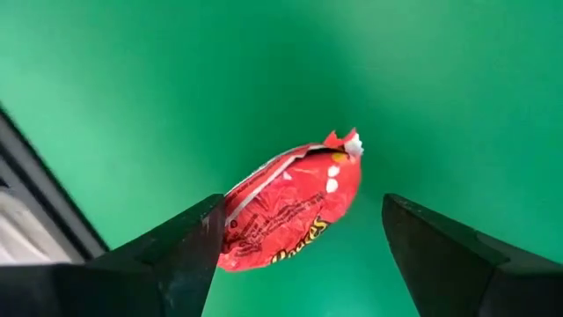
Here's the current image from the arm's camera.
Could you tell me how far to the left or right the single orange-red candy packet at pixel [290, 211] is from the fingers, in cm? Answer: 0.7 centimetres left.
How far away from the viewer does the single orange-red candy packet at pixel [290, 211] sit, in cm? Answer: 10.2 centimetres.
